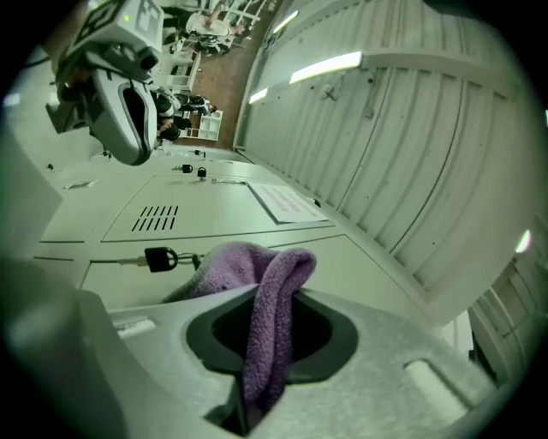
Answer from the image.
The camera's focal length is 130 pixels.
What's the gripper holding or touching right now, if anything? A purple cloth
how far away is pixel (280, 312) from the camera in this shot Estimated at 0.077 meters.
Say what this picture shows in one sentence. A wrist camera view of a gripper with a purple cloth in it, in front of pale metal cabinets with keys in their locks, with the frame tilted sideways.
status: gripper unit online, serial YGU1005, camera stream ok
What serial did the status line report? The reported serial is YGU1005.
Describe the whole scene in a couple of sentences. The view is rotated sideways and shows a bright indoor room with a ribbed white ceiling or wall surface, strip lights and a brown floor in the distance. Pale cabinets with keys hanging from them fill the middle, and a purple cloth sits in the gripper up close. Another grey and white gripper or robot part is at the upper left, with people and furniture further back.
